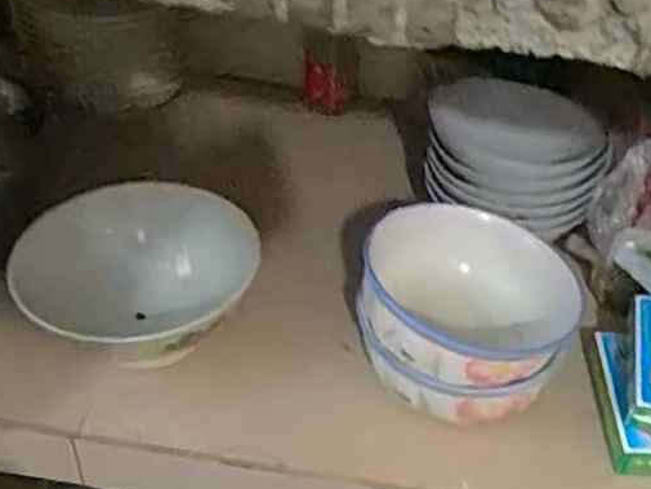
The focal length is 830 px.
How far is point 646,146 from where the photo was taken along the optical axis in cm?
69.6

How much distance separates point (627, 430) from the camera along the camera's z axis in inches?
22.06

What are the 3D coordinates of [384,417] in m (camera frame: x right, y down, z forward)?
(0.048, 0.140, 0.662)

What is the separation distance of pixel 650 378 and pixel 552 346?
86 millimetres

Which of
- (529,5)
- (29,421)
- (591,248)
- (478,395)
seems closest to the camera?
(529,5)

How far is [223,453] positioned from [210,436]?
1.6 centimetres

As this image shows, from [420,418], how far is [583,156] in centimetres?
27.1

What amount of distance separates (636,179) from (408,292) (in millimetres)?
229

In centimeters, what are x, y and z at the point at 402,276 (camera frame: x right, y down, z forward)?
(6.0, 2.5, 63.6)

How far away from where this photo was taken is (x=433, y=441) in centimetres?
65.2

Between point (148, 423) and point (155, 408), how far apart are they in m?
0.017

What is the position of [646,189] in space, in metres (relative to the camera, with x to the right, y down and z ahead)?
(0.274, -0.047, 0.692)

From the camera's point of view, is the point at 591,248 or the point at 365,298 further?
the point at 591,248

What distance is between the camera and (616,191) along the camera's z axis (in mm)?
697

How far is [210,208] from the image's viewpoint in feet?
2.137

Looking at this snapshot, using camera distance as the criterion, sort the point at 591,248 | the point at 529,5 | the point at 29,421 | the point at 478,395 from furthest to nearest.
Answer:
the point at 591,248
the point at 29,421
the point at 478,395
the point at 529,5

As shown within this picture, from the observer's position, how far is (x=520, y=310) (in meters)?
0.627

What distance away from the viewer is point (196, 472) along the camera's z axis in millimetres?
597

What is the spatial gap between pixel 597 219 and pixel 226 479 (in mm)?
370

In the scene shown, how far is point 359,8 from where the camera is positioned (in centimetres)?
38.1

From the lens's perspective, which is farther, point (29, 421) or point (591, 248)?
point (591, 248)

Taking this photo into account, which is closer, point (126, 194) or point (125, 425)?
point (125, 425)

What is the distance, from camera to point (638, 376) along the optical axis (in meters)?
0.569
